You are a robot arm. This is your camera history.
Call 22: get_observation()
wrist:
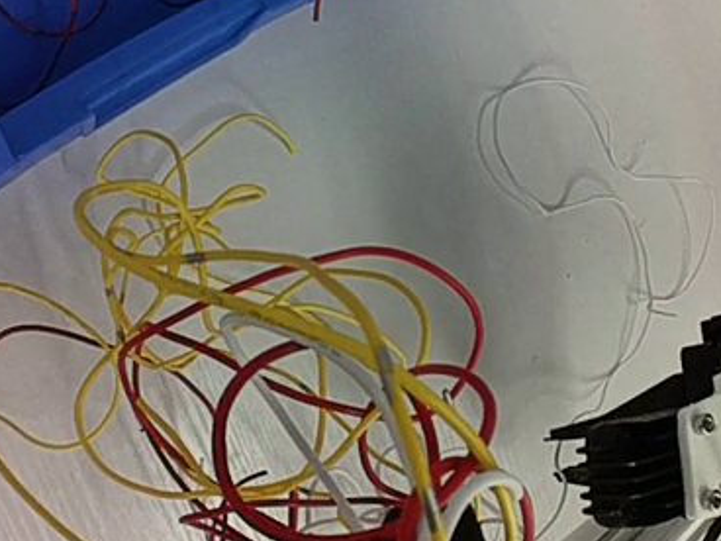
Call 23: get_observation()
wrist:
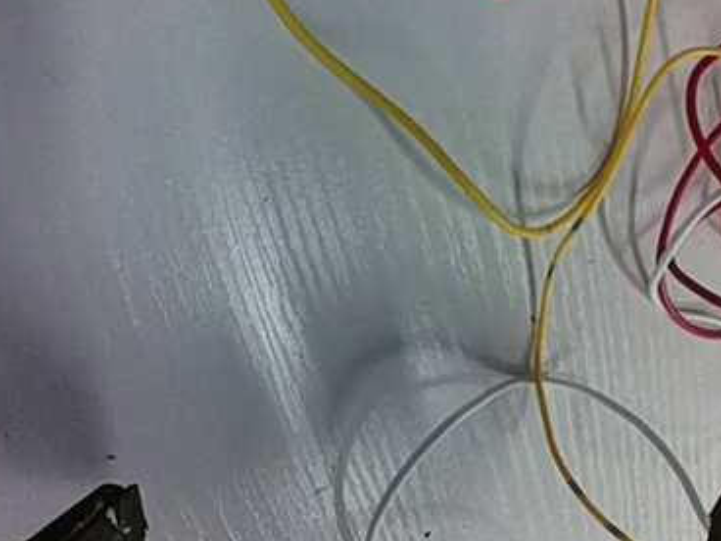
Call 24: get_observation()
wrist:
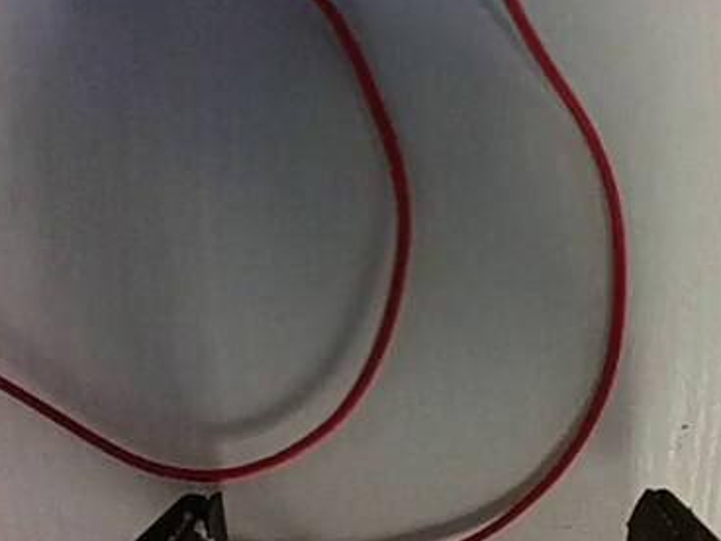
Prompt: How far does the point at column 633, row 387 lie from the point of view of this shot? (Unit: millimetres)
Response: approximately 103 millimetres

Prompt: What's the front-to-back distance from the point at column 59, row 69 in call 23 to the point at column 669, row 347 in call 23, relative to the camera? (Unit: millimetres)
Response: approximately 50 millimetres

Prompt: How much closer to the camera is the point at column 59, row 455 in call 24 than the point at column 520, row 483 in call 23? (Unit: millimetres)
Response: 35 millimetres

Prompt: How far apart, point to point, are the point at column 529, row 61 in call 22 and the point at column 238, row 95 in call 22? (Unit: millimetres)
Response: approximately 177 millimetres

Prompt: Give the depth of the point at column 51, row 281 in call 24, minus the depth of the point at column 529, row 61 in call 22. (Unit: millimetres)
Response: -261 millimetres

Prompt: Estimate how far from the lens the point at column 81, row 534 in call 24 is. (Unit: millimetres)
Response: approximately 104 millimetres

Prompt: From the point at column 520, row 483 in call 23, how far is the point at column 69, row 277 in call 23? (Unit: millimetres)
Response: approximately 99 millimetres

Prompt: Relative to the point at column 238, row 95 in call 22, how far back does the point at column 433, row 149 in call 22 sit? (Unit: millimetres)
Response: approximately 49 millimetres

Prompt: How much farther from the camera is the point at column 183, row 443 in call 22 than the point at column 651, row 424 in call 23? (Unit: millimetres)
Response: 109 millimetres

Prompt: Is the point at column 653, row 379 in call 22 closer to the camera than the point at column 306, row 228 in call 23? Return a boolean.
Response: false

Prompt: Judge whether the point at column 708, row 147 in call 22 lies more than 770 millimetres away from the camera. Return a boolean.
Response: false

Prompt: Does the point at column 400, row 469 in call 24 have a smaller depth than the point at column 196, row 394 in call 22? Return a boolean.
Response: true

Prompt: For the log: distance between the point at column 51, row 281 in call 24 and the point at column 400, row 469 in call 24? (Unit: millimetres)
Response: approximately 62 millimetres

